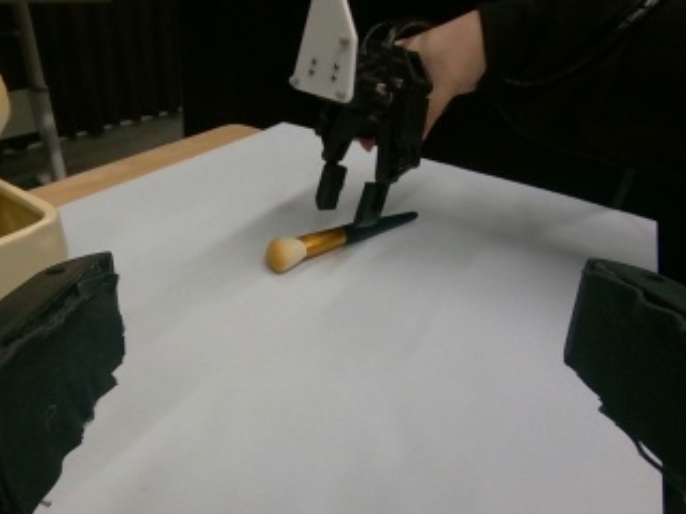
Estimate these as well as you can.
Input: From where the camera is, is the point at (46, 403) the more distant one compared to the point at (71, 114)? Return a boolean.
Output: false
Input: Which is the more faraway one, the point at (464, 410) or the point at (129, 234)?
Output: point at (129, 234)
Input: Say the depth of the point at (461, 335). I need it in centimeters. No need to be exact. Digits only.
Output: 34
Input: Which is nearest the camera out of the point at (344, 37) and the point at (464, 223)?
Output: point at (344, 37)
